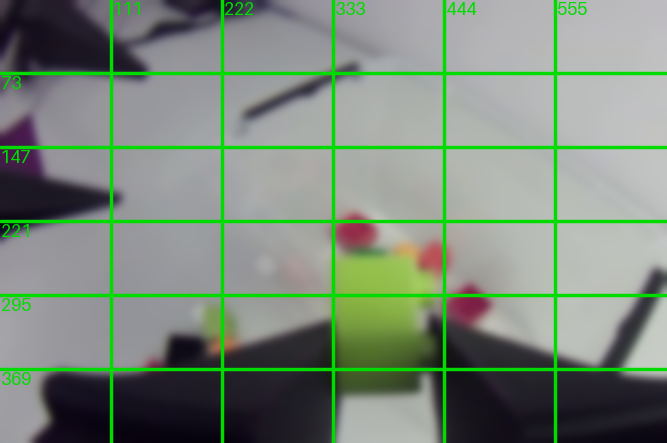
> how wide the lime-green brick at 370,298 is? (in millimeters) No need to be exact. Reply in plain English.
Probably around 20 millimetres.
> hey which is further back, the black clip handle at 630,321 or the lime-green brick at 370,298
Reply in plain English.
The black clip handle lies farther out.
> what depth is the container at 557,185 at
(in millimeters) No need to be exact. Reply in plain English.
I'd estimate 283 millimetres.
